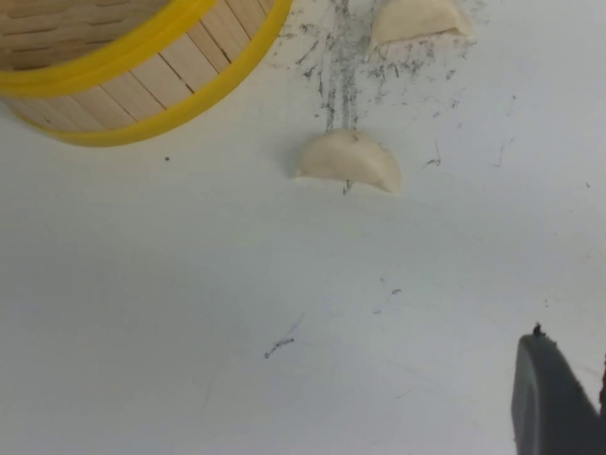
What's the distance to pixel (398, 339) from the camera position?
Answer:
10.2 in
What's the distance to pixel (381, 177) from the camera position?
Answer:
11.2 in
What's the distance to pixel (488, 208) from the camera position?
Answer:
10.6 in
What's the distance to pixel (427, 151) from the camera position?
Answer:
11.5 in
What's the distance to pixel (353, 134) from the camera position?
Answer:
11.2 in
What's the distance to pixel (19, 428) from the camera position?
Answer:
12.4 in
